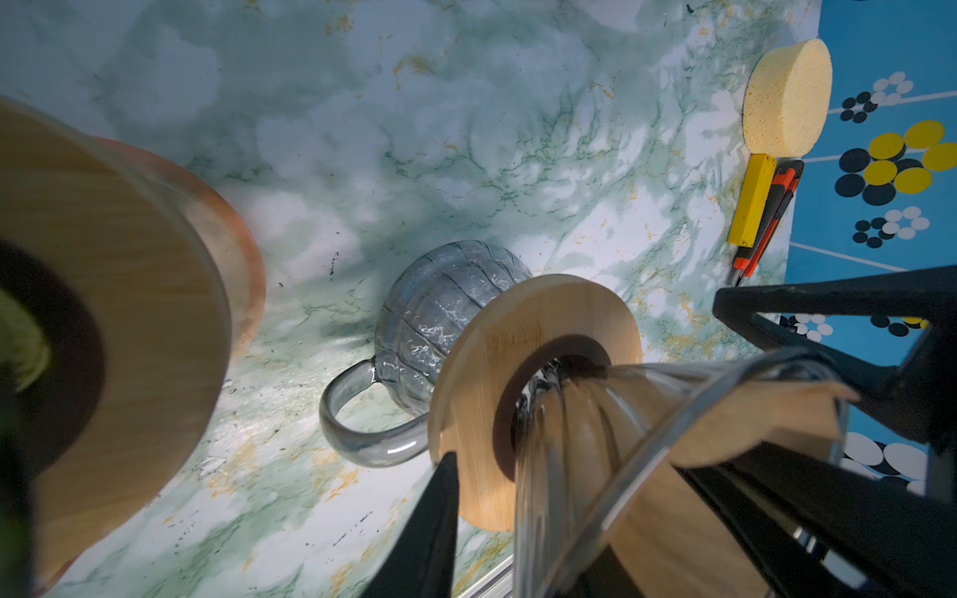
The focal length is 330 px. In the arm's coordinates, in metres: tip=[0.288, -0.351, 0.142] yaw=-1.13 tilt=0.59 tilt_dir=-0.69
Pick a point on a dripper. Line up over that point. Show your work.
Dripper: at (539, 320)
Where the gripper would land: (462, 426)
Error right in the picture ≈ 0.030 m
Error up in the picture ≈ 0.030 m
Picture right, in the arm's axes = (cos(yaw), sin(yaw)) = (cos(-1.13), sin(-1.13)) = (0.427, -0.904)
Picture up, in the arm's axes = (-sin(yaw), cos(yaw)) = (0.904, 0.427)
Move = error right · picture right + error up · picture up = 0.030 · (0.427, -0.904) + 0.030 · (0.904, 0.427) = (0.040, -0.014) m
New position = tip + move = (0.288, -0.351) + (0.040, -0.014) = (0.328, -0.365) m
Distance to move = √(0.040² + (-0.014)²) = 0.042 m
Lined up to begin with (within 0.02 m)? 0.042 ≥ 0.02, so no
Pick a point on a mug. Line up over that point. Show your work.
Mug: at (445, 305)
Where the gripper would land: (462, 426)
Error right in the picture ≈ 0.020 m, ignoring height (the point only appears left of the landing spot because of the viewpoint)
Error up in the picture ≈ 0.021 m
Picture right, in the arm's axes = (cos(yaw), sin(yaw)) = (cos(-1.13), sin(-1.13)) = (0.427, -0.904)
Picture up, in the arm's axes = (-sin(yaw), cos(yaw)) = (0.904, 0.427)
Move = error right · picture right + error up · picture up = 0.020 · (0.427, -0.904) + 0.021 · (0.904, 0.427) = (0.028, -0.009) m
New position = tip + move = (0.288, -0.351) + (0.028, -0.009) = (0.316, -0.360) m
Distance to move = √(0.028² + (-0.009)²) = 0.029 m
Lined up to begin with (within 0.02 m)? 0.029 ≥ 0.02, so no
